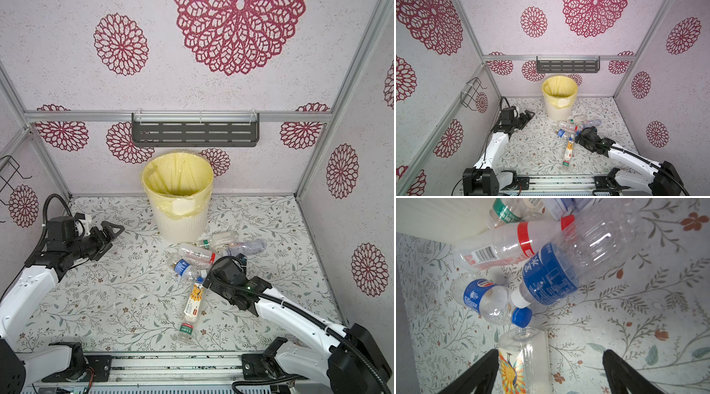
[INFO] the orange flower label near <509, 373> lateral position vs fingertips: left: 0.051 m
[INFO] lens-to-orange flower label near <509, 373> distance: 0.134 m
[INFO] Gripper-view vertical move to the orange flower label near <509, 373>: down
